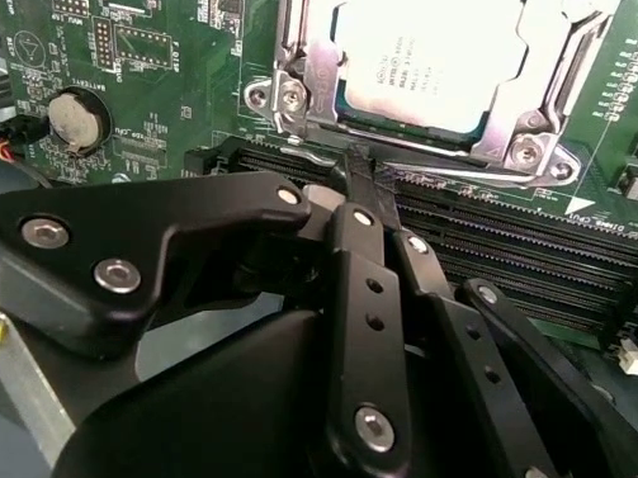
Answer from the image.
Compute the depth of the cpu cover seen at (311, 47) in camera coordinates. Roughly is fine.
Looking through the camera, the cpu cover seen at (311, 47) is about 14 cm away.
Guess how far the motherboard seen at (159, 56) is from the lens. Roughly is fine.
Looking through the camera, the motherboard seen at (159, 56) is about 16 cm away.
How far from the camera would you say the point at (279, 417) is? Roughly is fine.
The estimated depth of the point at (279, 417) from the camera is 7 cm.
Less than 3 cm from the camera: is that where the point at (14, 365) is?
nope
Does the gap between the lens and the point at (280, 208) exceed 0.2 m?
nope
